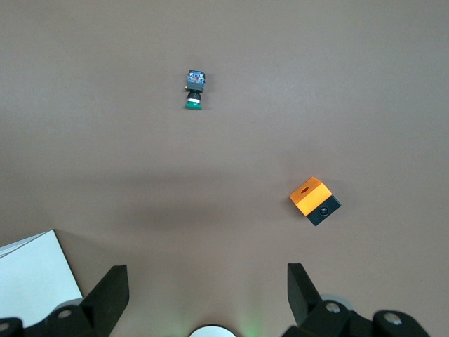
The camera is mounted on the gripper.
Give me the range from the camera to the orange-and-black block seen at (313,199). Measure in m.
approximately 0.563 m
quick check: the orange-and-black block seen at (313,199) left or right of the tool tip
right
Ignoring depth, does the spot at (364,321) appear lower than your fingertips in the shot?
yes
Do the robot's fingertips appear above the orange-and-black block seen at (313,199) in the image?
no
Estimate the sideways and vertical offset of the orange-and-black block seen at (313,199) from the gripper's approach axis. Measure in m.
0.197 m to the right; 0.049 m down
